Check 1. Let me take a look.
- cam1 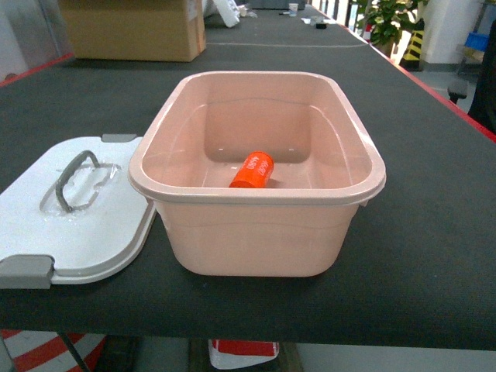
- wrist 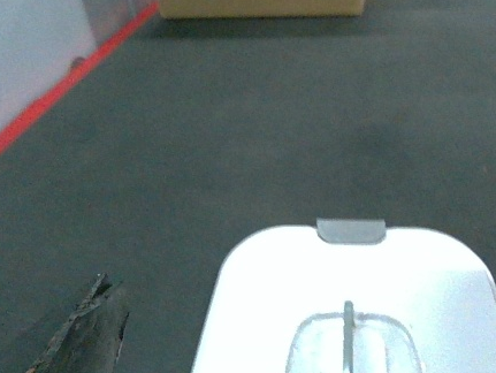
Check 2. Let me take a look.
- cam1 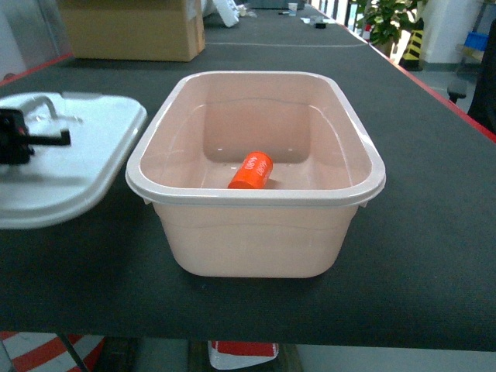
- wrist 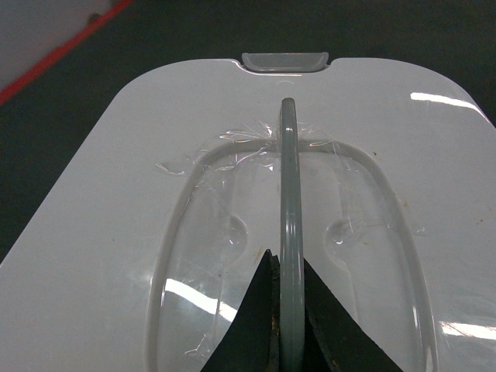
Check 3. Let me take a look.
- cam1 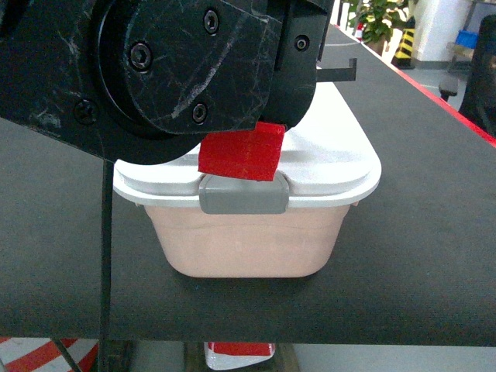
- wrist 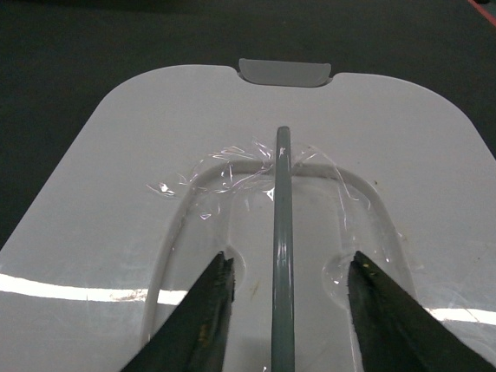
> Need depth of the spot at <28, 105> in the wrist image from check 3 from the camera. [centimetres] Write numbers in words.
forty-nine centimetres
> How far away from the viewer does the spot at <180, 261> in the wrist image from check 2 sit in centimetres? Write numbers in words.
twelve centimetres
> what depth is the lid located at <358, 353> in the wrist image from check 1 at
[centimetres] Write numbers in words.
thirty-five centimetres
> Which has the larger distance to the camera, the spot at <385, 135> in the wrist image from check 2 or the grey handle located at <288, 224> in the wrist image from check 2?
the spot at <385, 135> in the wrist image from check 2
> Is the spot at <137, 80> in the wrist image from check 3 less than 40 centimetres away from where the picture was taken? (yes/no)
yes
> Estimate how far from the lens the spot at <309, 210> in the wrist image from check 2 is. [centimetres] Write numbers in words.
fourteen centimetres
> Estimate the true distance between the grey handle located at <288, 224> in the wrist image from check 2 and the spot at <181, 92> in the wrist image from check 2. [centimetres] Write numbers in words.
fifteen centimetres
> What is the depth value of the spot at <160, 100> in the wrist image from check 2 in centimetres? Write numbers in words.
twenty centimetres
